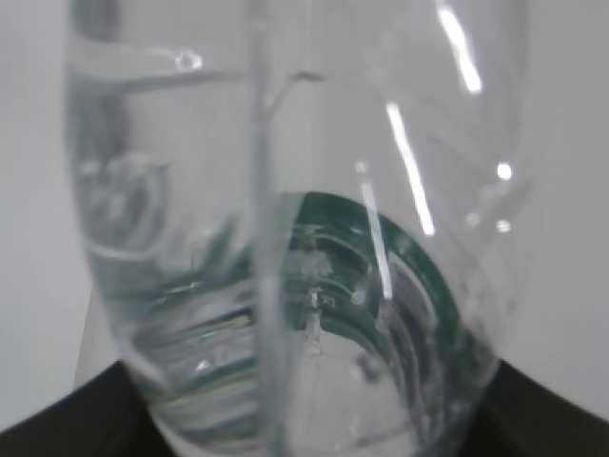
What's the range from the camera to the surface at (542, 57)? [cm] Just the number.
33.0
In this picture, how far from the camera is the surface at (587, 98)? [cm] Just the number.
31.2
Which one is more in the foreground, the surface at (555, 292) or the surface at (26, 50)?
surface at (555, 292)
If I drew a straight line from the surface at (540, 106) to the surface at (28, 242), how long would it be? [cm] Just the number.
40.8
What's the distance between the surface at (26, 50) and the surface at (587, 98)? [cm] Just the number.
41.7
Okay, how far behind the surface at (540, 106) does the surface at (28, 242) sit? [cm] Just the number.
5.8
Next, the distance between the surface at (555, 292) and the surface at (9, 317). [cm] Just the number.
40.4
